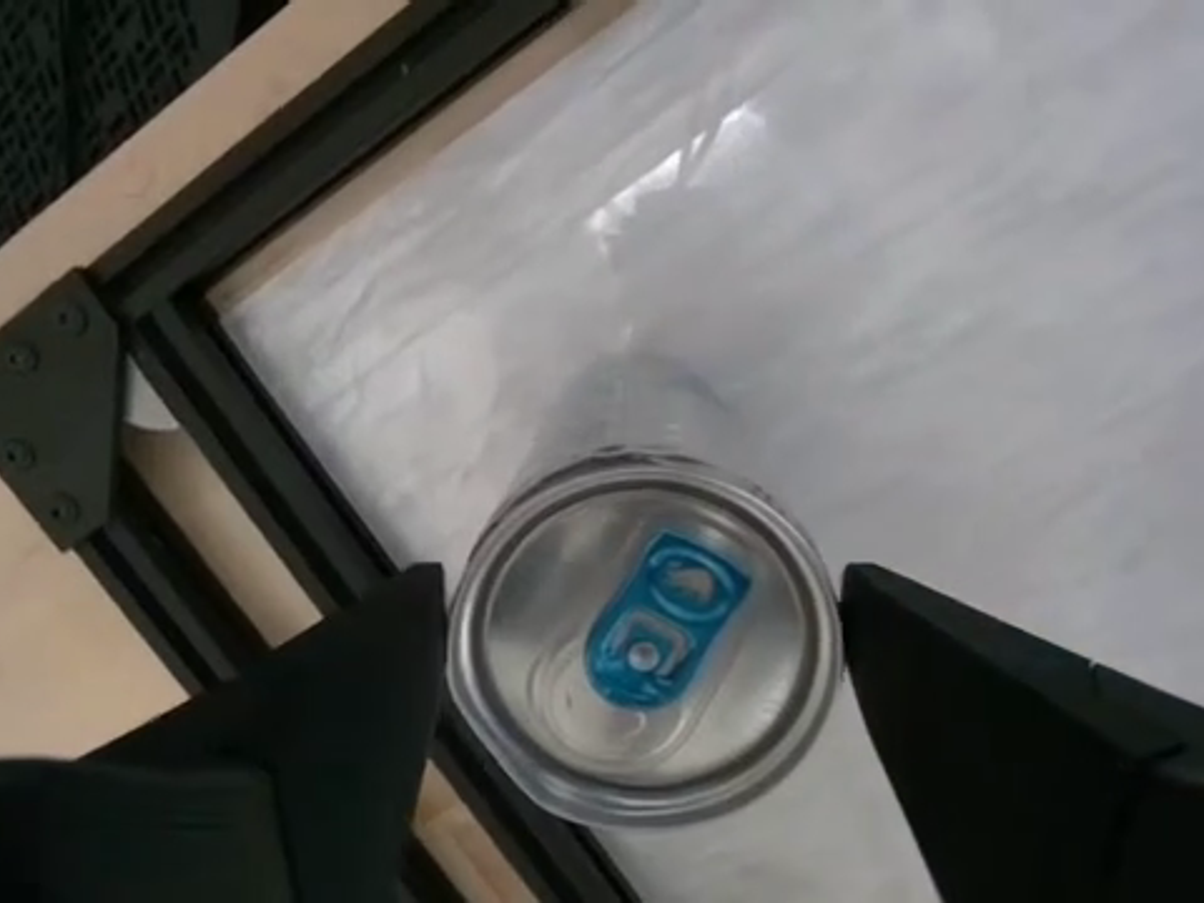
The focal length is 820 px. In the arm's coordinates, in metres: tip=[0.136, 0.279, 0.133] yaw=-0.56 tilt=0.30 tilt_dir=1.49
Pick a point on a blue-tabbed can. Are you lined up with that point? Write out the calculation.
Blue-tabbed can: pixel (643, 658)
Going straight down, the gripper lands at: (647, 601)
Error right in the picture ≈ 0.000 m
Error up in the picture ≈ -0.005 m
Picture right, in the arm's axes = (cos(yaw), sin(yaw)) = (cos(-0.56), sin(-0.56)) = (0.847, -0.531)
Picture up, in the arm's axes = (-sin(yaw), cos(yaw)) = (0.531, 0.847)
Move = error right · picture right + error up · picture up = 0.000 · (0.847, -0.531) + (-0.005) · (0.531, 0.847) = (-0.003, -0.004) m
New position = tip + move = (0.136, 0.279) + (-0.003, -0.004) = (0.133, 0.275) m
Distance to move = √((-0.003)² + (-0.004)²) = 0.005 m
Lined up (within 0.02 m)? 0.005 < 0.02, so yes
